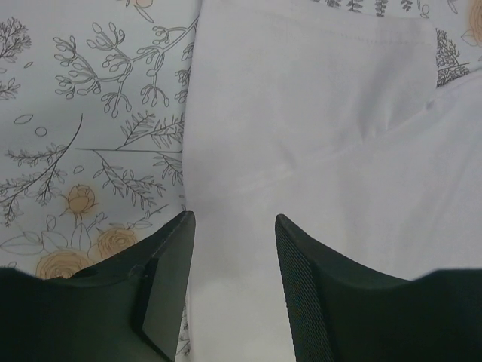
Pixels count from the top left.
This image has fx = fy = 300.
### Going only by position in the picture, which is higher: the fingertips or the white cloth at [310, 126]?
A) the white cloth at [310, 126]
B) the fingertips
A

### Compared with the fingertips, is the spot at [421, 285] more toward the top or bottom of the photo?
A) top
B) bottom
B

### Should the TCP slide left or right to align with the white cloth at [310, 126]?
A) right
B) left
A

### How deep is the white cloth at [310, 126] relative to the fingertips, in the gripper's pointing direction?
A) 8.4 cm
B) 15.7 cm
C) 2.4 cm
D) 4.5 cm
A

